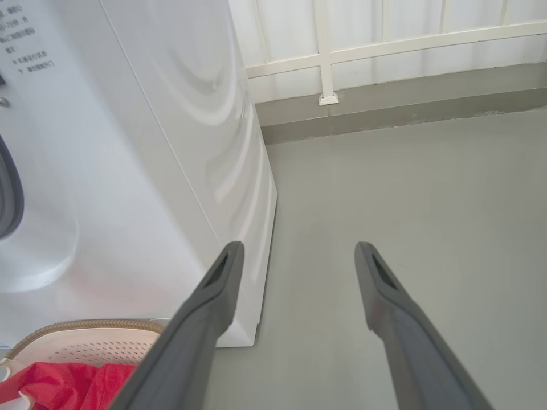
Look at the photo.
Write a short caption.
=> A gripper reaches over a grey floor beside a white appliance and a basket of red cloth.
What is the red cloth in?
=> A beige basket with small holes
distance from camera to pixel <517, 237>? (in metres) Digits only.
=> 0.530
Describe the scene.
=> A white appliance with a rounded dark-edged door stands on a plain grey floor, with a basket holding red fabric in front of it. A pale railing runs along a low ledge at the back. Two dark grey gripper fingers reach in from the bottom.
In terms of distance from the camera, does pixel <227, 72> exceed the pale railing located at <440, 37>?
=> No
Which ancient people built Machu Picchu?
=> The Inca
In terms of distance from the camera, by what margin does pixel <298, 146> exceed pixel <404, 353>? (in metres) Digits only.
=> 1.012
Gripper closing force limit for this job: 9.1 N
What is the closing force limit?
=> 9.1 N
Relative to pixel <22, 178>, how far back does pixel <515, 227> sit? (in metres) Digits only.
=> 0.258
